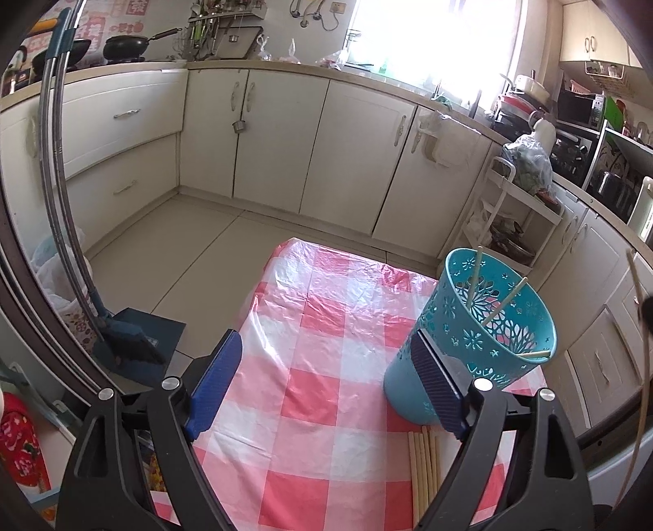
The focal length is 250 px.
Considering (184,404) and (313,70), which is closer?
(184,404)

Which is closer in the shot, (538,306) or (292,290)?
(538,306)

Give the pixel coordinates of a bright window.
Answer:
(432, 36)

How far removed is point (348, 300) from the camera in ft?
1.129

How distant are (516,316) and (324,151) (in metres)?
0.998

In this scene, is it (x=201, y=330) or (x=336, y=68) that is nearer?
(x=201, y=330)

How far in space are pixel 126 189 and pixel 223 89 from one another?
63.1 centimetres

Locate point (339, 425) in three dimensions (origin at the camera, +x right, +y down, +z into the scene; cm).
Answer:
(1.4, 15.5, 20.8)

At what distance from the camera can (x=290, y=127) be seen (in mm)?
966

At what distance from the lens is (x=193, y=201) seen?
48.73 inches

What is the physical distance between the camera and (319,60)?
111.4cm

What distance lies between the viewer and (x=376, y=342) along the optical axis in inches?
11.85

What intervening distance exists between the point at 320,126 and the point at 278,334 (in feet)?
3.108

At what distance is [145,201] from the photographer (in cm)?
99.2

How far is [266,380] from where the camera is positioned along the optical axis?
0.741 feet

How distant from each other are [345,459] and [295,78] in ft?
3.822

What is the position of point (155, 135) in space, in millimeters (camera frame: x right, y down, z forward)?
(-776, -592, 842)

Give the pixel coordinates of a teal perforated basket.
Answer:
(473, 351)

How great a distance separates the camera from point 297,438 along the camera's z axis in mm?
188
